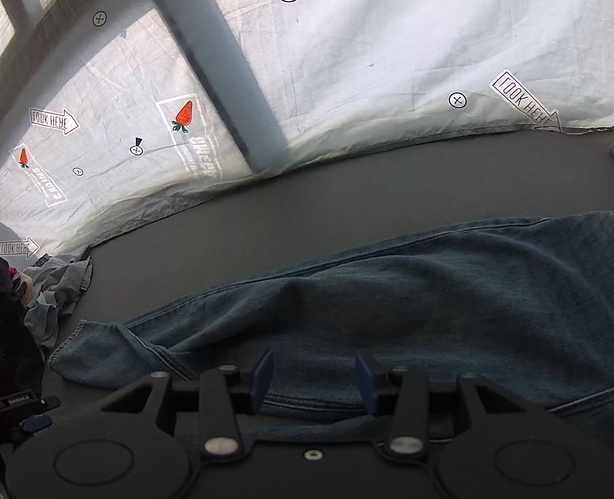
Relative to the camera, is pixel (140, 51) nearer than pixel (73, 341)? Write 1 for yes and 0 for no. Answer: 1
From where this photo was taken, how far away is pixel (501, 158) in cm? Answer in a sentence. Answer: Its depth is about 37.6 centimeters.
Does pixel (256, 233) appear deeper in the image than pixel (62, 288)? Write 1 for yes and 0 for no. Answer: 0
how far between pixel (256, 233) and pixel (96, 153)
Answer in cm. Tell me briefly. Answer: Estimated: 41.3 centimeters.
